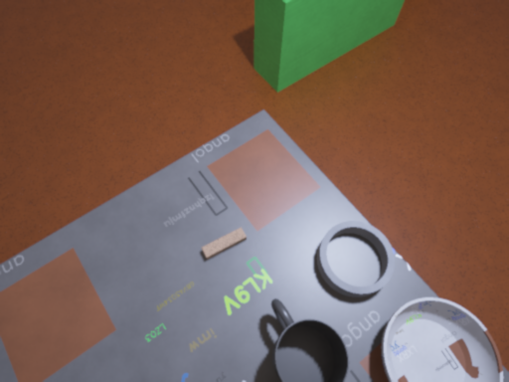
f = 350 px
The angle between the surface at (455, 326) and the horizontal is 51°.
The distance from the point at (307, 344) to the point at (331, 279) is 3.2 in.
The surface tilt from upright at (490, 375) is 17°.
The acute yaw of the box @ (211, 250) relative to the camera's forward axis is 61°.
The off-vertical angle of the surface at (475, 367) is 39°.
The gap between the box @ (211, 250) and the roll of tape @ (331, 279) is 3.7 in.
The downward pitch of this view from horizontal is 64°.
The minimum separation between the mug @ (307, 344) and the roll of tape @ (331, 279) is 2.1 in.
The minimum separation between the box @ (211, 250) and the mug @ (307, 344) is 3.6 in.
